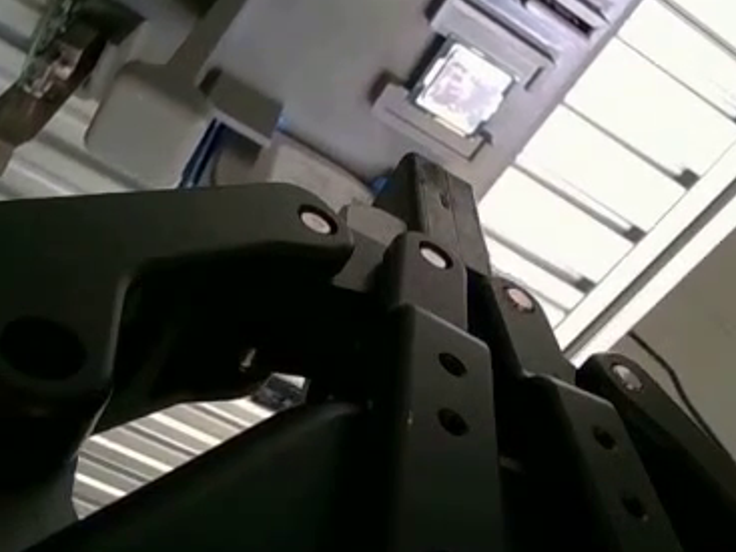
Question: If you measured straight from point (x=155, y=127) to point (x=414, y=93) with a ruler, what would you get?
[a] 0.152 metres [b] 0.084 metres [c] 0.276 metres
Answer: a

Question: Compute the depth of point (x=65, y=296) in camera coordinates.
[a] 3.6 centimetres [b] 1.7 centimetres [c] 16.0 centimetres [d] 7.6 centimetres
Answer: d

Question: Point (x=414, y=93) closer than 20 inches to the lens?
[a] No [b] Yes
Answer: b

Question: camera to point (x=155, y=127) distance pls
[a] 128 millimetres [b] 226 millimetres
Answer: b

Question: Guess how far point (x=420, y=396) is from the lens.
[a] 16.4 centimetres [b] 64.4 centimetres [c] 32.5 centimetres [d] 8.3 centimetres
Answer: d

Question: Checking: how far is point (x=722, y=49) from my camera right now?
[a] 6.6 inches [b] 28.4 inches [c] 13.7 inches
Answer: c

